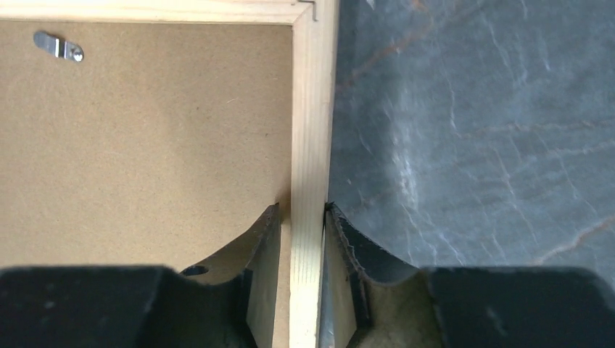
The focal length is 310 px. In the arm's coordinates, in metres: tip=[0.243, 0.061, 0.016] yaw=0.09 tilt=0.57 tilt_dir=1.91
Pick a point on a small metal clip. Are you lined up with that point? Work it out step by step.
Small metal clip: pixel (64, 50)
Where the gripper would land: (302, 210)
Offset right in the image ≈ -0.110 m
Offset up in the image ≈ 0.072 m
Image right, in the arm's axes = (cos(yaw), sin(yaw)) = (cos(0.09), sin(0.09)) = (0.996, 0.090)
Image up, in the arm's axes = (-sin(yaw), cos(yaw)) = (-0.090, 0.996)
Move = offset right × image right + offset up × image up = -0.110 × (0.996, 0.090) + 0.072 × (-0.090, 0.996) = (-0.116, 0.062) m
Goal = tip + move = (0.243, 0.061) + (-0.116, 0.062) = (0.127, 0.123) m
Length of the move = √((-0.116)² + 0.062²) = 0.132 m
Lined up (within 0.02 m)? 0.132 ≥ 0.02, so no
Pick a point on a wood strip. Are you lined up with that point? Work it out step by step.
Wood strip: pixel (315, 34)
Where the gripper would land: (302, 210)
Offset right in the image ≈ 0.005 m
Offset up in the image ≈ 0.078 m
Image right, in the arm's axes = (cos(yaw), sin(yaw)) = (cos(0.09), sin(0.09)) = (0.996, 0.090)
Image up, in the arm's axes = (-sin(yaw), cos(yaw)) = (-0.090, 0.996)
Move = offset right × image right + offset up × image up = 0.005 × (0.996, 0.090) + 0.078 × (-0.090, 0.996) = (-0.002, 0.078) m
Goal = tip + move = (0.243, 0.061) + (-0.002, 0.078) = (0.241, 0.139) m
Length of the move = √((-0.002)² + 0.078²) = 0.078 m
Lined up (within 0.02 m)? 0.078 ≥ 0.02, so no
